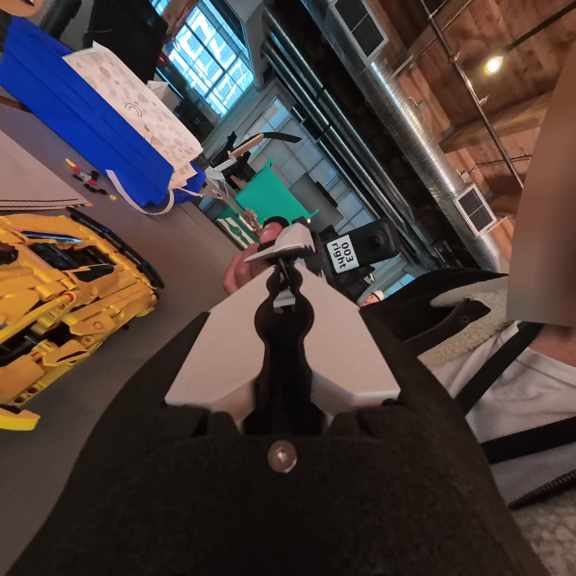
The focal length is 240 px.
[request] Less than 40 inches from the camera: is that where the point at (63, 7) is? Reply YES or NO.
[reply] YES
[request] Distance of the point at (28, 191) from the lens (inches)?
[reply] roughly 10.7 inches
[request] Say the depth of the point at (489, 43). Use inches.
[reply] roughly 97.0 inches
